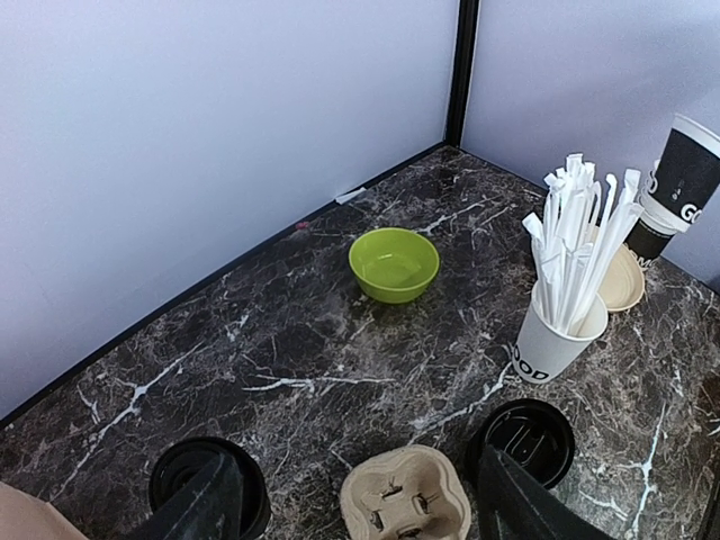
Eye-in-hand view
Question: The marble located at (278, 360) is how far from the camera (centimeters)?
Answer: The camera is 43.7 cm from the marble located at (278, 360).

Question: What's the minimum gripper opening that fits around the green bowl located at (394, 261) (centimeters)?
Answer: I'd put it at 11.1 cm.

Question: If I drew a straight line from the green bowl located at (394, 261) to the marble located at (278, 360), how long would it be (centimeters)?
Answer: Close to 20.4 cm.

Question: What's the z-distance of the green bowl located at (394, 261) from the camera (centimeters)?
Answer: Around 52.4 cm.

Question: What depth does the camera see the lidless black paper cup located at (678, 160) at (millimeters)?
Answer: 290 mm, roughly.

